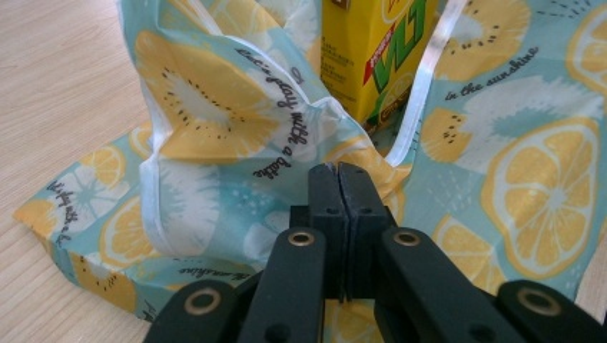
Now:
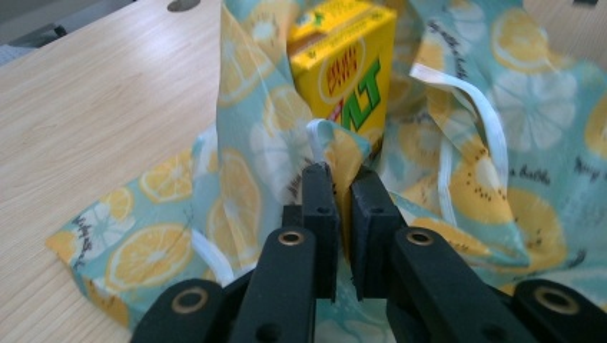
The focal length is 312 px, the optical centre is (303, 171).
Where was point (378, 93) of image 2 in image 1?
[423, 25]
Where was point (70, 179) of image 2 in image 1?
[38, 126]
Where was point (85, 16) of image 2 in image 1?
out of view
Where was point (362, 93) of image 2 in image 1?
[411, 21]
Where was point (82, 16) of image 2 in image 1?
out of view
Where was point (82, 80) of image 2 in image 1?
[49, 18]
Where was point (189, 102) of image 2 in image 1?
hidden
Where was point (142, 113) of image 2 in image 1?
[126, 57]
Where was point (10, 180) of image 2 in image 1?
out of view
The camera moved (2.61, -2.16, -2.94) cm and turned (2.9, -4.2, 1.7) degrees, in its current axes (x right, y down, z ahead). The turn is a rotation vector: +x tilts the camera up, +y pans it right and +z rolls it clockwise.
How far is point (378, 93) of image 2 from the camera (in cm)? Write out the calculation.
Same point in image 1: (423, 25)
Lens distortion: small
With the camera's turn undone = (423, 25) rotated by (-2.9, 4.2, -1.7) degrees = (443, 36)
Shift in x = 443 - 378 = 65 px
Pixels from centre = 443 - 303 = 140 px
Depth = (focal length * move right - pixels from centre * move ahead) / shift = (312 * 2.61 - 140 * (-2.94)) / 65 = (814.32 - (-411.6)) / 65 = 1225.92 / 65 = 18.9 cm
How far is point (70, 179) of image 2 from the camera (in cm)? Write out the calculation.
Same point in image 1: (38, 126)
Lens distortion: small
With the camera's turn undone = (38, 126) rotated by (-2.9, 4.2, -1.7) degrees = (75, 151)
Shift in y = 151 - 179 = -28 px
Pixels from centre = 151 - 171 = -20 px
Depth = (focal length * move down - pixels from centre * move ahead) / shift = (312 * (-2.16) - (-20) * (-2.94)) / (-28) = (-673.92 - 58.8) / (-28) = -732.72 / (-28) = 26.2 cm
